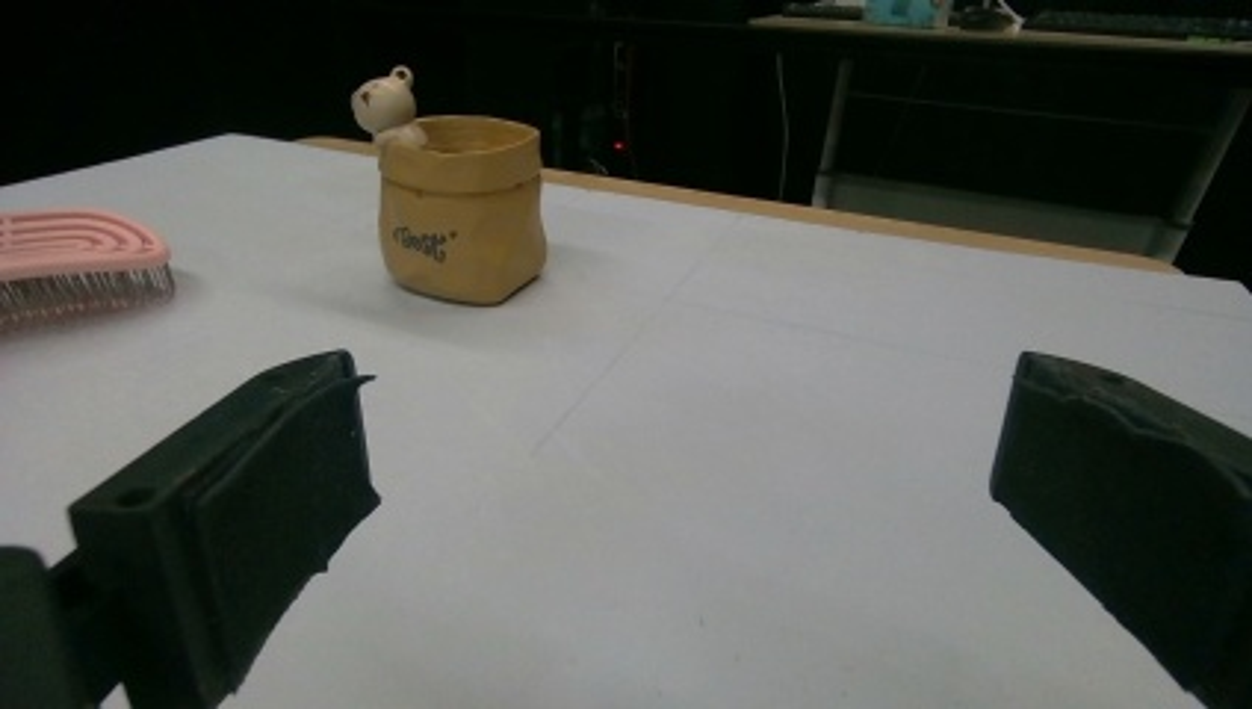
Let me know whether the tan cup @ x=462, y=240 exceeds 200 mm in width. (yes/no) No
